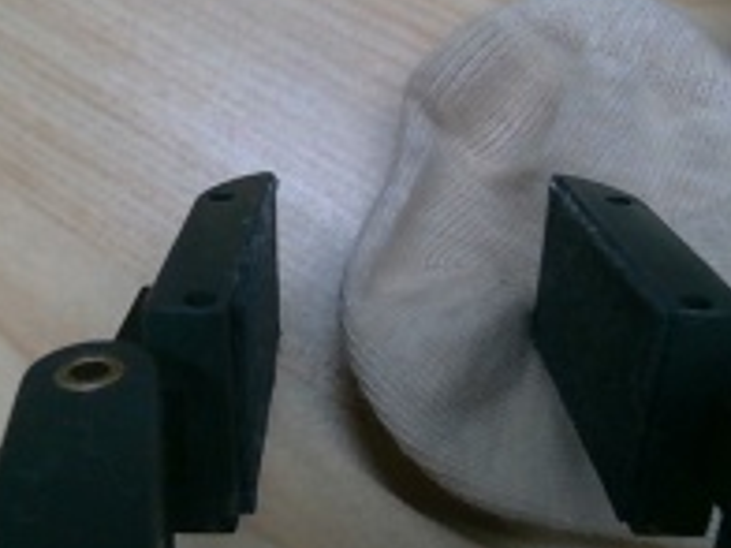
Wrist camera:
The distance between the lens and the spot at pixel (691, 438) is 7.3 centimeters.
Between the spot at pixel (691, 438) and the spot at pixel (647, 158), the distance is 4.1 centimeters.
The segment joining the spot at pixel (453, 54) and the spot at pixel (531, 415) has a length of 4.9 centimeters.
The camera is separated from the spot at pixel (453, 54) by 10.9 centimeters.
Between the spot at pixel (658, 333) and the spot at pixel (113, 318), the one closer to the camera is the spot at pixel (658, 333).
From the lens, the spot at pixel (318, 158) is about 12.0 centimeters away.
